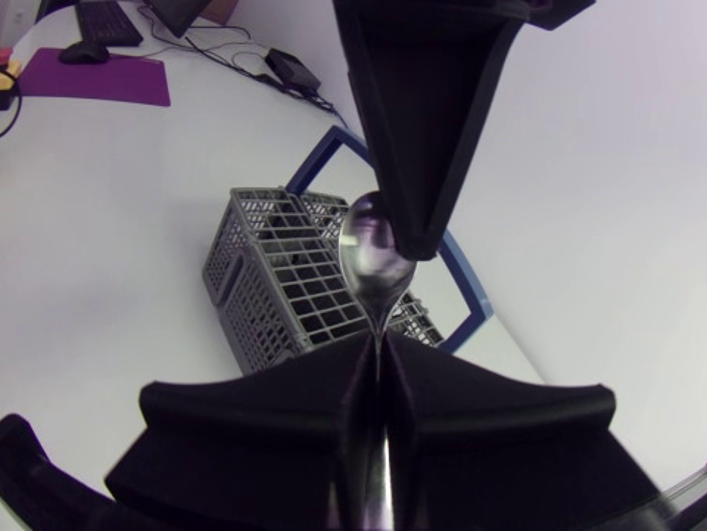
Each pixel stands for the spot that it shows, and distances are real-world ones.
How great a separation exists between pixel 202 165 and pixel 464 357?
52.7 cm

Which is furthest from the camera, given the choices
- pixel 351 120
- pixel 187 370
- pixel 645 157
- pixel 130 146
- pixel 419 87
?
pixel 351 120

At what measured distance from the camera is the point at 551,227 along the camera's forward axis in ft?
2.00

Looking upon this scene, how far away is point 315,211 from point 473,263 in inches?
20.35

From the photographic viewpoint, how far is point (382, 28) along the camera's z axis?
0.07 metres

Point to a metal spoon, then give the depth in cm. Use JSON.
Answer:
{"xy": [371, 252], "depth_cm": 10.9}

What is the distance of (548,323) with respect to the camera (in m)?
0.63

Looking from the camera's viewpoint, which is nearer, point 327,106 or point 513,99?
point 513,99

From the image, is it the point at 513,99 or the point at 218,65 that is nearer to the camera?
the point at 513,99

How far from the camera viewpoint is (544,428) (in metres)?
0.03

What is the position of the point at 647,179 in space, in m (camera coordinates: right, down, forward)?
(0.573, -0.164, 0.452)

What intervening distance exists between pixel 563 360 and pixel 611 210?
13.33 inches

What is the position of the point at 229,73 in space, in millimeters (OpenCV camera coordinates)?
(-360, -527, 778)

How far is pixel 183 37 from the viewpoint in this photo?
78.3 centimetres

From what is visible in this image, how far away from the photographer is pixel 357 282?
11.1cm

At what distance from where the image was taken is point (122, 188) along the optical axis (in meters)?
0.35

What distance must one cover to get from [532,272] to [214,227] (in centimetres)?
61.7

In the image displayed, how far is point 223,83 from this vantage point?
71.1 cm
